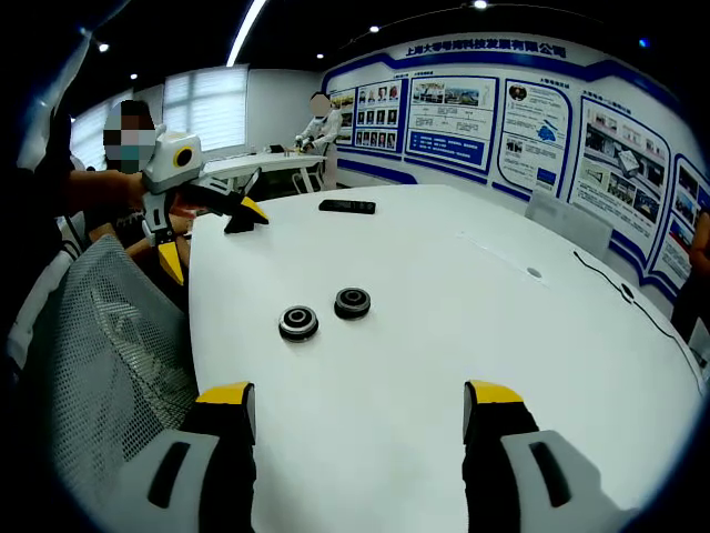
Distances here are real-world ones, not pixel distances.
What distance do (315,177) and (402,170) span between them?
1151mm

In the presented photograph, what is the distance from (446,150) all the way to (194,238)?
7.974 feet

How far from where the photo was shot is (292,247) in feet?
1.386

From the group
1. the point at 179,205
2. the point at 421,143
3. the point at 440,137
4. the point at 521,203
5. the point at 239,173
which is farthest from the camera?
the point at 421,143

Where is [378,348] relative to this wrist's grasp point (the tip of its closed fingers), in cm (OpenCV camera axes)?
(1.7, 1.6, 11.7)

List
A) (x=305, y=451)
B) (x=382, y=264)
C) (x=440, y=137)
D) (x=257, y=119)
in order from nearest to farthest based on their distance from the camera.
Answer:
(x=305, y=451) < (x=382, y=264) < (x=440, y=137) < (x=257, y=119)

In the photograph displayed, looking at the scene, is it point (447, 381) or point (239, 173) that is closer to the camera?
point (447, 381)

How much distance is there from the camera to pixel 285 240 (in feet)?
1.468

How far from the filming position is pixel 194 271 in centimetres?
33.3

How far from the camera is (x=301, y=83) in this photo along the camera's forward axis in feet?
10.149

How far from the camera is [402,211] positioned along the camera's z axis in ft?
2.137

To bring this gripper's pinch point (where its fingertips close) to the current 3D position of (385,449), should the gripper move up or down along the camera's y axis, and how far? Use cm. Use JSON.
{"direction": "down", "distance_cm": 7.7}

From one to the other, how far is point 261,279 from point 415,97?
2798 millimetres

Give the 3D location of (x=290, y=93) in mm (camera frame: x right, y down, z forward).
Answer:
(-1226, -3196, 3096)

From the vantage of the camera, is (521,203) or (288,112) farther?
(288,112)

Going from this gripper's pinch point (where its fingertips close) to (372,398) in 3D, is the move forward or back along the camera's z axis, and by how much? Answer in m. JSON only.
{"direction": "forward", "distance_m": 0.066}

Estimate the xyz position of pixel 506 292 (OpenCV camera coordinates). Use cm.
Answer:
(25.2, 3.0, 34.6)

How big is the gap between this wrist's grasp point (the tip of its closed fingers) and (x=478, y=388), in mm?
63

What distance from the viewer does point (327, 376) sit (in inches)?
8.17

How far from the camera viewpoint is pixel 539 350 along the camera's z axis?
235mm

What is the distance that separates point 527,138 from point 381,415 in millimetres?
2272

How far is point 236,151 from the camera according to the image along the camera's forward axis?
3.086m

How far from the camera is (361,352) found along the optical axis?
23.6 cm

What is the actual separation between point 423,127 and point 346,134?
1.442 meters

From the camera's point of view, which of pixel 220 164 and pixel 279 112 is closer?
pixel 220 164

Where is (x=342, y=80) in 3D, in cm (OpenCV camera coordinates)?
(-28.1, -313.6, 281.7)

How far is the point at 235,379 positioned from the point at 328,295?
0.534ft
